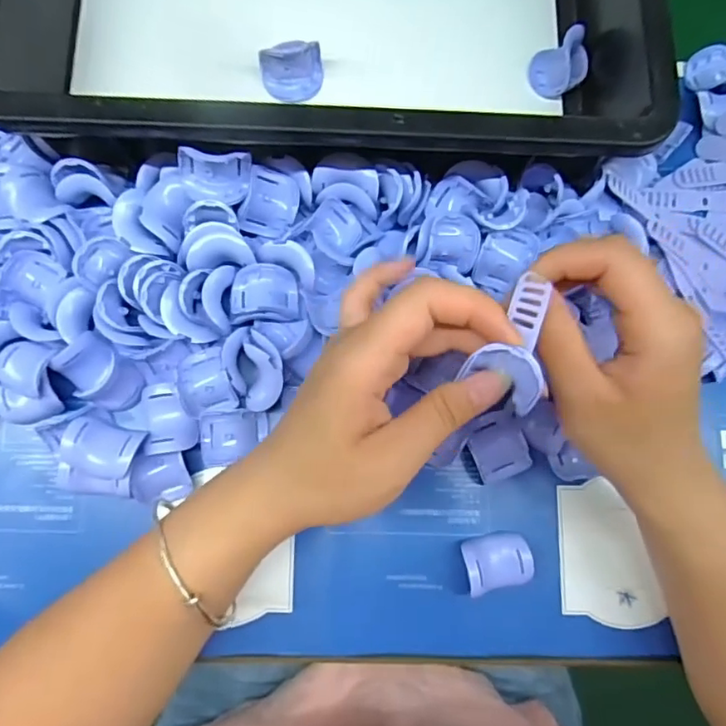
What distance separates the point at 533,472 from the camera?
1.060 ft

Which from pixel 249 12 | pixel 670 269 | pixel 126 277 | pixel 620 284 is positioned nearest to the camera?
pixel 620 284

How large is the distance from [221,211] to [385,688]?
315 millimetres

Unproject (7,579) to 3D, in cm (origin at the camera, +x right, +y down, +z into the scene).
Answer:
(-19.2, 11.7, 30.7)

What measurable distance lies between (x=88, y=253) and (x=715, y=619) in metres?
0.36

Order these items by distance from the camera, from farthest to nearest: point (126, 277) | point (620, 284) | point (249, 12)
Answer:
point (249, 12) → point (126, 277) → point (620, 284)

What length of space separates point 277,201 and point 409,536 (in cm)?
20.6

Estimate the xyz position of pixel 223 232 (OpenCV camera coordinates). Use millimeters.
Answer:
(-76, -71, 310)

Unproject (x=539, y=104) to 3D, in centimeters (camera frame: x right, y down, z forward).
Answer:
(11.2, -16.4, 35.9)

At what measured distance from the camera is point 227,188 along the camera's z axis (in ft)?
1.02

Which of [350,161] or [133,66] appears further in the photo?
[133,66]

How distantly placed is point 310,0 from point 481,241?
0.760 feet

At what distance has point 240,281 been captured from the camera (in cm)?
32.1

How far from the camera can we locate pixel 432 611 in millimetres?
323

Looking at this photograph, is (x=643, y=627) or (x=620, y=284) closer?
(x=620, y=284)

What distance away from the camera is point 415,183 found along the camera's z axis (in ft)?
1.05

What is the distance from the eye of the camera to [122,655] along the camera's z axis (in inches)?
10.11

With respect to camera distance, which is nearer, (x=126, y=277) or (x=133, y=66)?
(x=126, y=277)

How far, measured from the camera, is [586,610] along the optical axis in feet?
1.03

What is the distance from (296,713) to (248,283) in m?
0.27

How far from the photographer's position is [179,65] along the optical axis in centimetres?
37.1

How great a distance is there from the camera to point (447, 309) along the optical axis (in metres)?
0.20

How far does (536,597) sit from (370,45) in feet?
1.23
